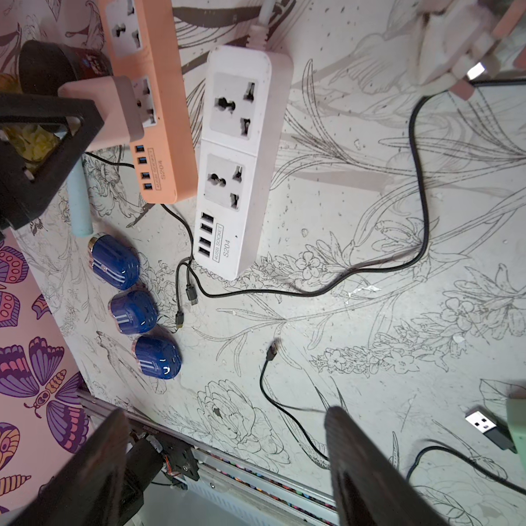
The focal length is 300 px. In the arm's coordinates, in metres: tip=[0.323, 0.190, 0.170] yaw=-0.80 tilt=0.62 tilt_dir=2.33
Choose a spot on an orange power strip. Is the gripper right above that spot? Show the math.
Orange power strip: pixel (141, 42)
Going straight down, the gripper lands at: (357, 247)
Offset right in the image ≈ -0.168 m
Offset up in the image ≈ 0.124 m
Image right, in the arm's axes = (cos(yaw), sin(yaw)) = (cos(-0.80), sin(-0.80)) = (0.697, -0.717)
Image up, in the arm's axes = (-sin(yaw), cos(yaw)) = (0.717, 0.697)
Move = offset right * image right + offset up * image up = -0.168 * (0.697, -0.717) + 0.124 * (0.717, 0.697) = (-0.028, 0.207) m
New position = tip + move = (0.323, 0.190) + (-0.028, 0.207) = (0.295, 0.397) m
Length of the move = sqrt((-0.028)^2 + 0.207^2) = 0.209 m
Lined up (within 0.02 m)? 0.209 >= 0.02, so no
